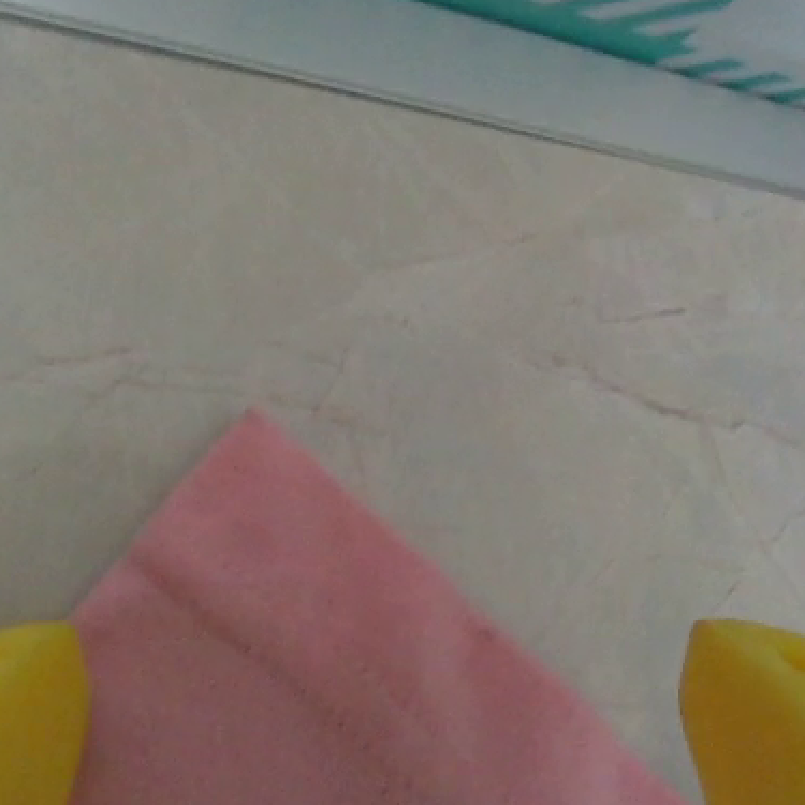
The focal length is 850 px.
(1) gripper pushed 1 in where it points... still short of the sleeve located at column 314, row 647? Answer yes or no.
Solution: no
